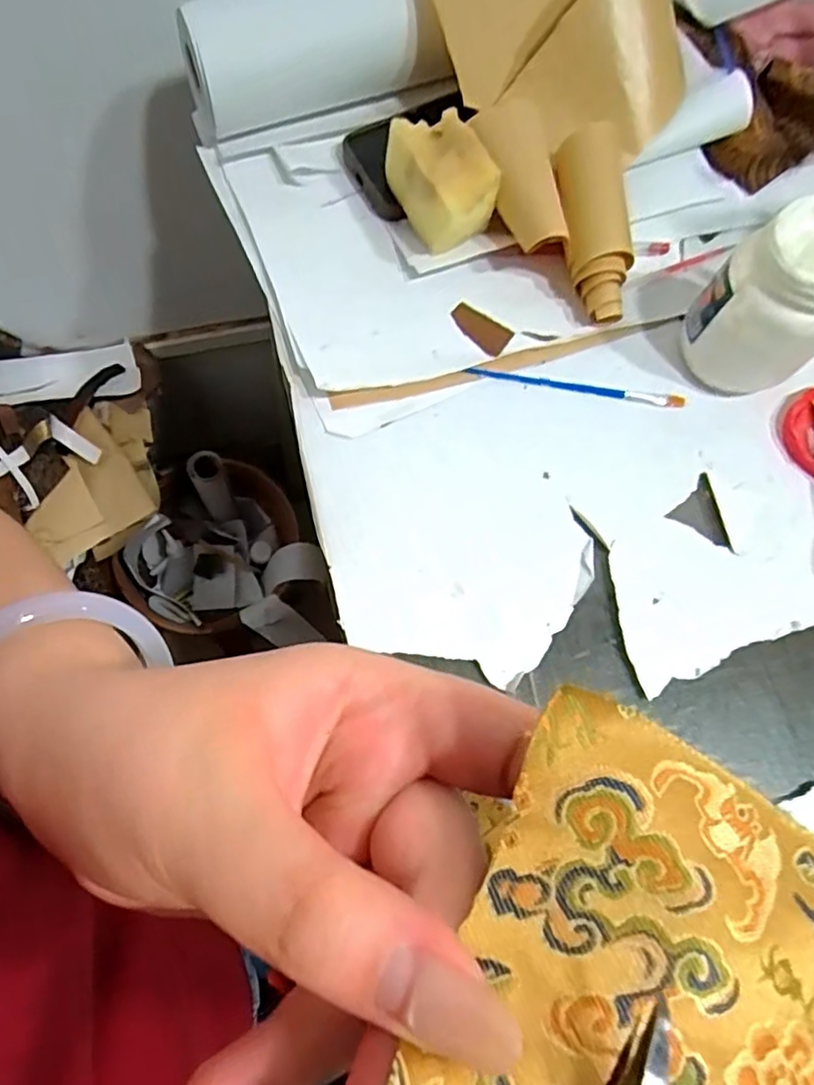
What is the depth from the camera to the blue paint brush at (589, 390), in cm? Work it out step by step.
Opposite edges: (466, 372), (685, 404)
Physical span across the line of sight ≈ 14.8 cm
Span in pixels = √((685 − 466)² + (404 − 372)²) = 221 px
Focal length ≈ 630 px
Distance = focal length × physical span ÷ span in pixels = 630 × 14.8 ÷ 221 = 42.2 cm
